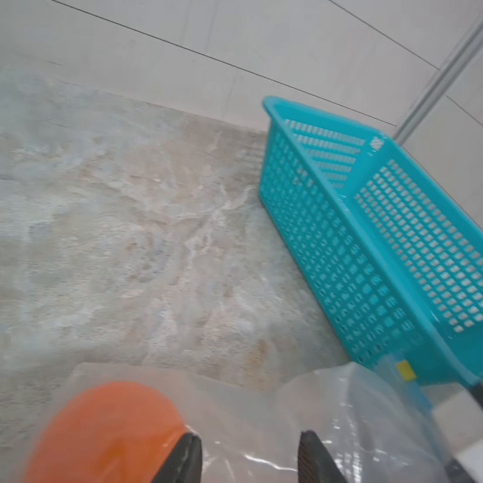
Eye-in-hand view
From the wrist camera, does the teal basket at (423, 295) show up left or right of the gripper?
Answer: right
The teal basket at (423, 295) is how far from the camera? (Unit: mm) Just the number.
Answer: 426
